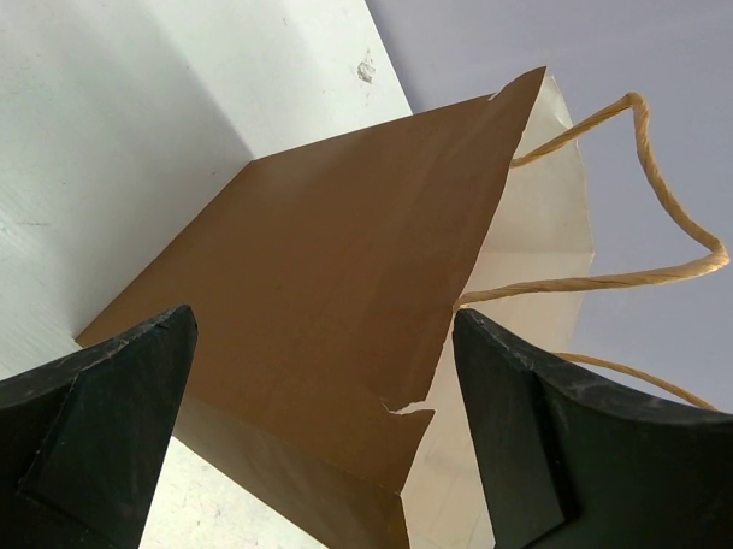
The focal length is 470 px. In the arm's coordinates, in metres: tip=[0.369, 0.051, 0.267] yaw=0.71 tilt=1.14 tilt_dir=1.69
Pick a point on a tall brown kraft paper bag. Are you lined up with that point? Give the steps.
Tall brown kraft paper bag: at (321, 272)
Going straight down, the gripper lands at: (41, 282)
Error right in the image ≈ 0.069 m
Error up in the image ≈ 0.009 m
Image right, in the arm's axes = (cos(yaw), sin(yaw)) = (cos(0.71), sin(0.71)) = (0.758, 0.652)
Image up, in the arm's axes = (-sin(yaw), cos(yaw)) = (-0.652, 0.758)
Move = error right × image right + error up × image up = 0.069 × (0.758, 0.652) + 0.009 × (-0.652, 0.758) = (0.046, 0.052) m
Target = tip + move = (0.369, 0.051) + (0.046, 0.052) = (0.415, 0.103) m
Distance to move = √(0.046² + 0.052²) = 0.069 m
Lined up (within 0.02 m)? 0.069 ≥ 0.02, so no
